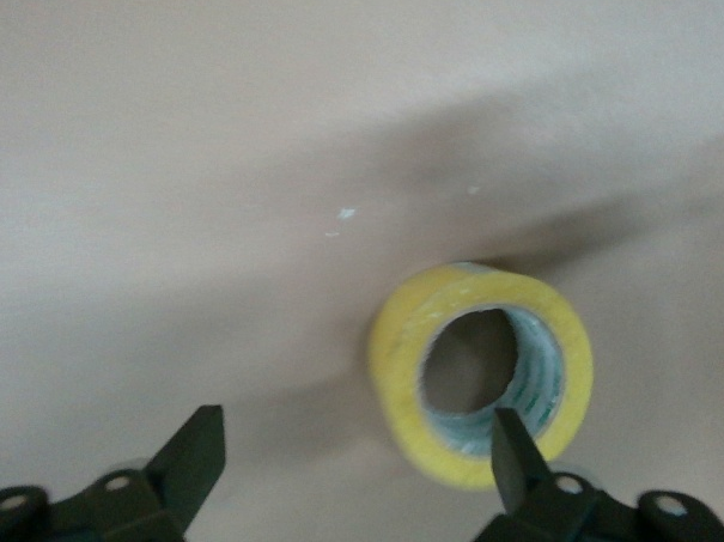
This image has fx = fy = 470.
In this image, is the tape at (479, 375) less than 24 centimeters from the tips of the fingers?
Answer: yep
